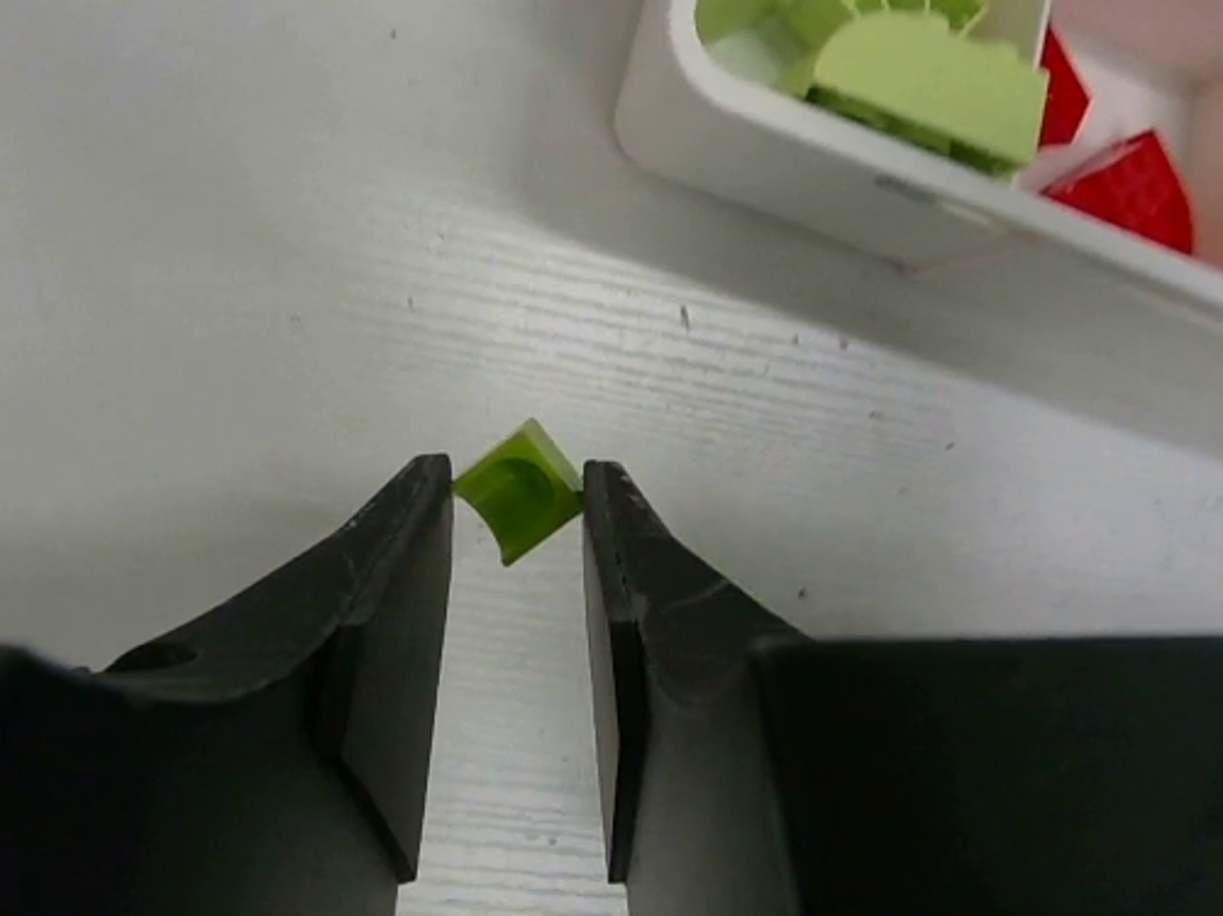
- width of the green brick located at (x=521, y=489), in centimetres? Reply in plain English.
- To grasp the green brick located at (x=521, y=489), the gripper must open about 1.6 centimetres.
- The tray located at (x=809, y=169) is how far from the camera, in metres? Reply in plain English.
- The estimated depth of the tray located at (x=809, y=169) from the camera is 0.190 metres.
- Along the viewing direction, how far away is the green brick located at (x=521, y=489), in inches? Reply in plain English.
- In camera coordinates, the green brick located at (x=521, y=489) has a depth of 5.8 inches.
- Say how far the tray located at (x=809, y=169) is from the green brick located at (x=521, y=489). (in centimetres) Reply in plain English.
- The estimated distance from the green brick located at (x=521, y=489) to the tray located at (x=809, y=169) is 9.1 centimetres.
